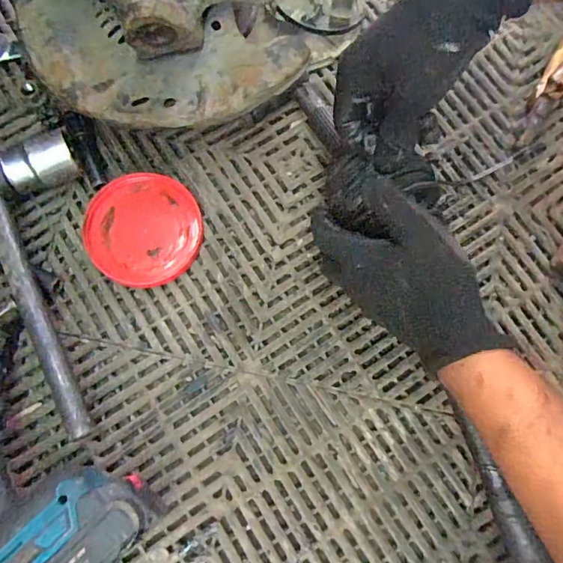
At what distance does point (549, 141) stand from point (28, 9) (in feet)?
1.593

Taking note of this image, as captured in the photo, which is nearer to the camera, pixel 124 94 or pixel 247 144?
pixel 124 94

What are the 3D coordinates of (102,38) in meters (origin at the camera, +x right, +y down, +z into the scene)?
(-0.147, -0.200, 0.376)

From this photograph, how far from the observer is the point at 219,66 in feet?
1.160

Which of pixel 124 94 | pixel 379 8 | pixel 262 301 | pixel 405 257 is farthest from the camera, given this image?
pixel 379 8

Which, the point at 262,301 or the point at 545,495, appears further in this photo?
the point at 262,301

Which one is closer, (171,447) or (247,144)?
(171,447)

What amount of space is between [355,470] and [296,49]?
34.1 cm

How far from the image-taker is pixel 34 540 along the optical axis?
0.285 meters

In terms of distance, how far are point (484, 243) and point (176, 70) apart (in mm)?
309

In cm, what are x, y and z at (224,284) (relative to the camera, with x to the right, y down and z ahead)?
(-5.1, 0.2, 41.2)

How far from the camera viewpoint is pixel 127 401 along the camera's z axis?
1.251 ft

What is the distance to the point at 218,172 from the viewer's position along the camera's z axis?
435 mm

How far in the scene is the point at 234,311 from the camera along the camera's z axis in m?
0.411

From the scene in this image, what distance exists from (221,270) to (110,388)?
138 millimetres

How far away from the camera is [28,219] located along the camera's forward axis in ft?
1.347

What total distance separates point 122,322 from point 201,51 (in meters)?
0.232

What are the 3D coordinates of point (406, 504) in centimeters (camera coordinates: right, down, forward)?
(10.2, 18.4, 37.4)

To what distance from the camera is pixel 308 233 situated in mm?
423

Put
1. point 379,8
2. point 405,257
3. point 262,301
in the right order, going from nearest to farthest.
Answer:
point 405,257
point 262,301
point 379,8

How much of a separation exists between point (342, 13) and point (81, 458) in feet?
1.587

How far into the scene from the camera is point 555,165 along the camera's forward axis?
44.4 cm

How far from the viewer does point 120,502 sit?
0.297 meters
